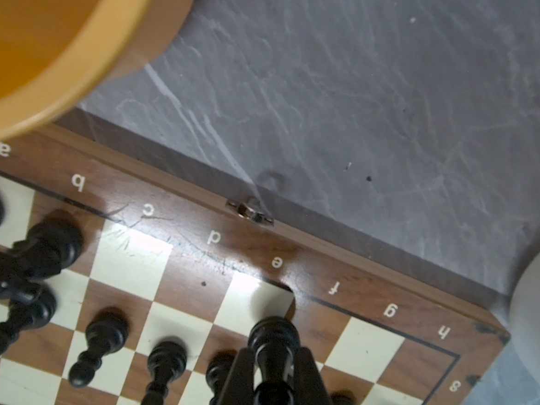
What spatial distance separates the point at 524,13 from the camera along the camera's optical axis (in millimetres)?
105

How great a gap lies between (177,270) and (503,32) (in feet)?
0.474

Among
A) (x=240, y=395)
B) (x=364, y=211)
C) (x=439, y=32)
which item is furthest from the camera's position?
(x=364, y=211)

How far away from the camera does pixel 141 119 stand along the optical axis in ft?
0.385

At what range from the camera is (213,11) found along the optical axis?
105mm

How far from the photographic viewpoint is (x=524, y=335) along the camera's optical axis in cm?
12.8

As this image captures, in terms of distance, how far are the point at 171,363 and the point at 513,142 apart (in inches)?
6.27

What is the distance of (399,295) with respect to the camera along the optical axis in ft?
0.412

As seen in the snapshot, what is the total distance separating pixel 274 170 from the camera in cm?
12.4

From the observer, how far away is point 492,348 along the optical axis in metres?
0.135

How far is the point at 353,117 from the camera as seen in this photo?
117mm

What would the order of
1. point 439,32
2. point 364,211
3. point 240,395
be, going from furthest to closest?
1. point 364,211
2. point 439,32
3. point 240,395

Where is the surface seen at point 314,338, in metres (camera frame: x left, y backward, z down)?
(-0.019, -0.132, 0.053)

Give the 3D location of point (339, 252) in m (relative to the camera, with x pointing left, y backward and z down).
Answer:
(-0.029, -0.129, 0.019)

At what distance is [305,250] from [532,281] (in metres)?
0.097

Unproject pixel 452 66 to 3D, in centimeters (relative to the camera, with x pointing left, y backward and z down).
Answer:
(-6.7, -11.1, -4.7)

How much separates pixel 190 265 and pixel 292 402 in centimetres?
5.7

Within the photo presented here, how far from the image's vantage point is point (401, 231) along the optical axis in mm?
133

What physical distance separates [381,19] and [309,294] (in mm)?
99

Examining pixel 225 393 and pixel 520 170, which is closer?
pixel 225 393

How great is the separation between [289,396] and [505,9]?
13.9 centimetres

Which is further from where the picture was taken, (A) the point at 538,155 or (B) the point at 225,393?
(A) the point at 538,155
